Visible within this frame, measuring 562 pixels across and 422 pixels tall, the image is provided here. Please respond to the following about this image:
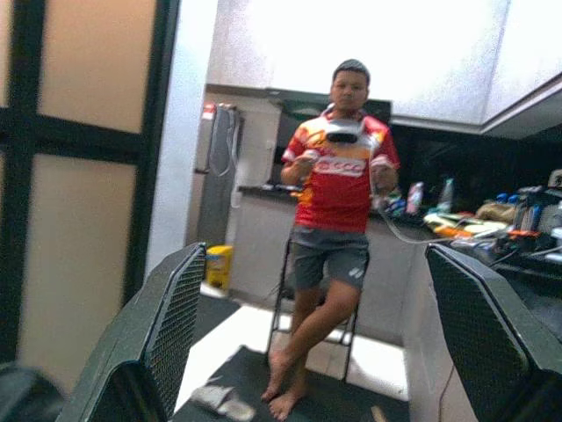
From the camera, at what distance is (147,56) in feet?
2.96

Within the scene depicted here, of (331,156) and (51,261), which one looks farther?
(331,156)

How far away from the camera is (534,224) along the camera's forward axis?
1.19 meters

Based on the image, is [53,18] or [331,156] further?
[331,156]

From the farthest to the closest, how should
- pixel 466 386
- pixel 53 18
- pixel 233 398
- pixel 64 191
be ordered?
pixel 233 398
pixel 64 191
pixel 53 18
pixel 466 386

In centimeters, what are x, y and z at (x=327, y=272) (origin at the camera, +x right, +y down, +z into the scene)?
(17.0, 24.6, 134.6)

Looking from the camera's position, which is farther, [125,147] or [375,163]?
[375,163]

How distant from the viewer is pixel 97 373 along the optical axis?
0.07 m

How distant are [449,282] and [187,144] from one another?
108.8cm

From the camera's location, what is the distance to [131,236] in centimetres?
99.5

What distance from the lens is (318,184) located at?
4.474ft

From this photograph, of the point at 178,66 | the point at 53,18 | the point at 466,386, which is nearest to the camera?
the point at 466,386

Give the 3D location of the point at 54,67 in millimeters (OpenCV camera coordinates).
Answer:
(-462, -281, 717)

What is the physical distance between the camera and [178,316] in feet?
0.28

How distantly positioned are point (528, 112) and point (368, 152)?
0.61 m

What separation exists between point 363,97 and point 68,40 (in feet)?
3.20

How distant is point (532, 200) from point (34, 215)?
1.43m

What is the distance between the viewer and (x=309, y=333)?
50.03 inches

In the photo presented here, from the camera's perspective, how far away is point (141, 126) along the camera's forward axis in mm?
935

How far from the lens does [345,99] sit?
1.32 metres

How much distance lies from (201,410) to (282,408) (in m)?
0.27

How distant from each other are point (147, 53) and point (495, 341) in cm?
100.2

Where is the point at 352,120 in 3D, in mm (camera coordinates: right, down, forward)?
(265, -329, 1358)
